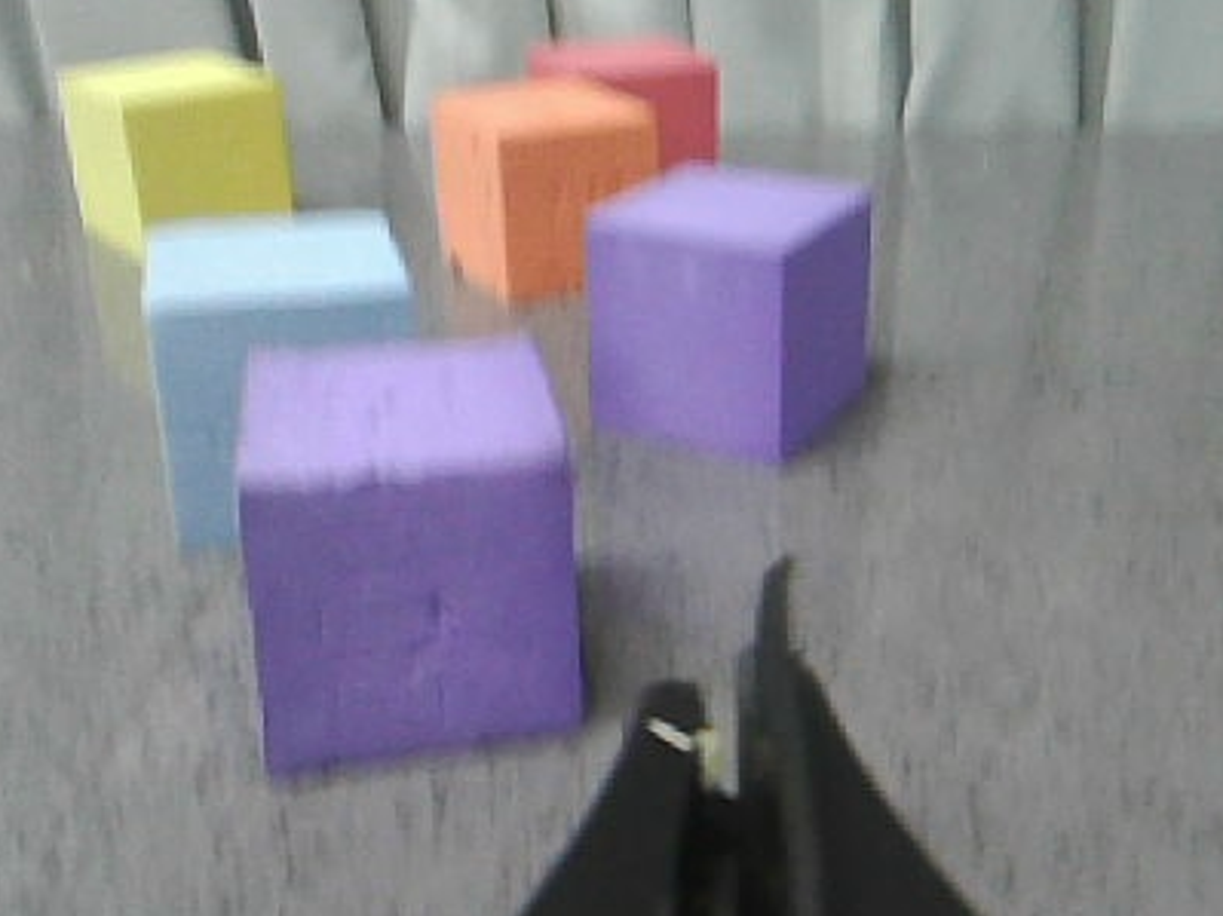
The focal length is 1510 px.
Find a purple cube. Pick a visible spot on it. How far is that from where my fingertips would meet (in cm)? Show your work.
Where the fingertips would meet: at (743, 792), depth: about 11.7 cm
Purple cube: at (403, 467), depth: about 26.5 cm
Ahead = object depth - fingertip depth = 26.5 - 11.7 = 14.8 cm
Right of the fingertips: about -5.6 cm
Down from the fingertips: about -1.6 cm
Distance = sqrt(ahead^2 + right^2 + down^2) = sqrt(14.8^2 + (-5.6)^2 + (-1.6)^2) = 15.9 cm
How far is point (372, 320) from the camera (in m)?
0.35
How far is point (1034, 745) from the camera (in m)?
0.29
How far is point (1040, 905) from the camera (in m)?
0.25
